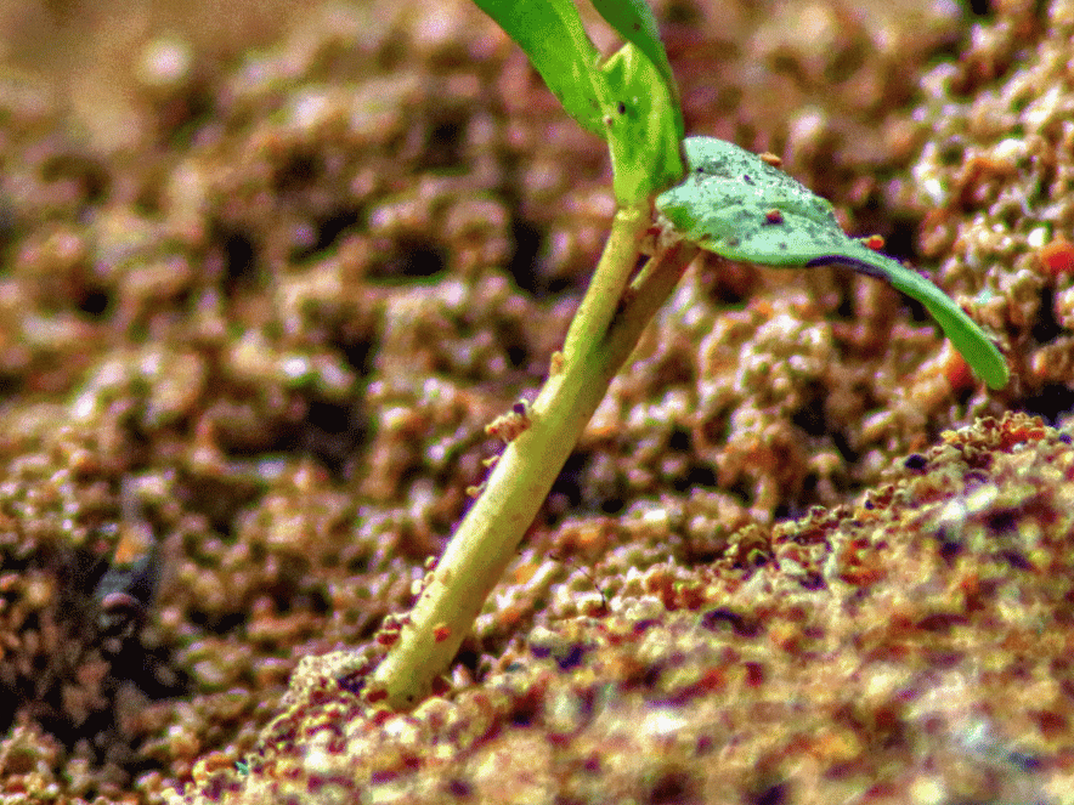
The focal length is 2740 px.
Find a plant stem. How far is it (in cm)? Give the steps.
Position in the image: (532, 454)
Opposite edges: (393, 708), (651, 205)
Apparent size = sqrt((651 - 393)^2 + (708 - 205)^2) = 565 px
Physical size ≈ 3.5 cm
Distance = focal length * physical size / apparent size = 2740 * 3.5 / 565 = 17.0 cm
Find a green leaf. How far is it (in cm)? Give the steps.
Position in the image: (801, 238)
Opposite edges: (687, 176), (1005, 360)
Apparent size = sqrt((1005 - 687)^2 + (360 - 176)^2) = 367 px
Physical size ≈ 2.2 cm
Distance = focal length * physical size / apparent size = 2740 * 2.2 / 367 = 16.4 cm
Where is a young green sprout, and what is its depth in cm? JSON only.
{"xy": [625, 276], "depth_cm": 16.5}
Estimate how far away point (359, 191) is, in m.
0.225
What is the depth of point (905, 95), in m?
0.214
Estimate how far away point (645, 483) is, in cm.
19.3
